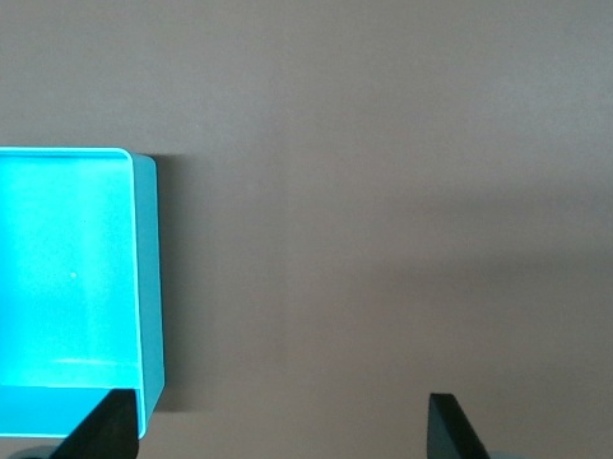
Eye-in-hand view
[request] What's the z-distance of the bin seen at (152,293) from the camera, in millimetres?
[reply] 590
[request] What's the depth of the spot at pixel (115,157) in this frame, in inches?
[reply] 23.6
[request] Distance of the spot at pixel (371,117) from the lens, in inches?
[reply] 23.0
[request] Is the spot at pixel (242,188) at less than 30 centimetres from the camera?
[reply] No.
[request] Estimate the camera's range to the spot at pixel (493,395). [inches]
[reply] 24.9
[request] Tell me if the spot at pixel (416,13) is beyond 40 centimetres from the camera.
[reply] Yes.
